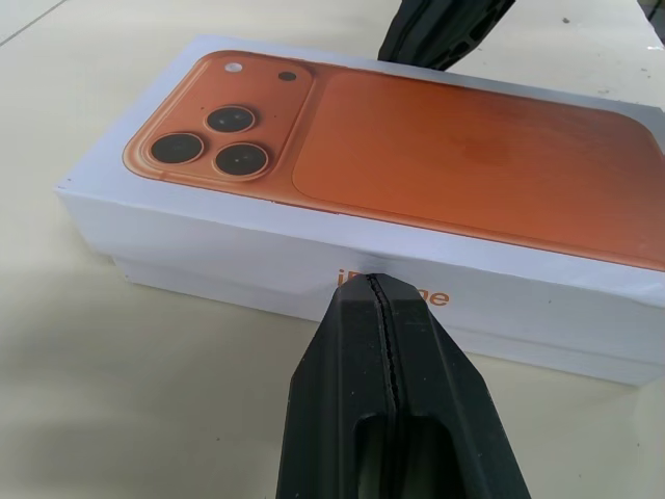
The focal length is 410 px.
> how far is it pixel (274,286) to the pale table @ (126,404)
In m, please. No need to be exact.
0.05 m
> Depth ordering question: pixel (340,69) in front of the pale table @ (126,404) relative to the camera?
nope
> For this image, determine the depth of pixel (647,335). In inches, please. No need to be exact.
4 in
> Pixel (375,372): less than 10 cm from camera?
yep
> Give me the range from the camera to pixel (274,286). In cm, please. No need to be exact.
11 cm
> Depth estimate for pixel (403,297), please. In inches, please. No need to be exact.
3 in
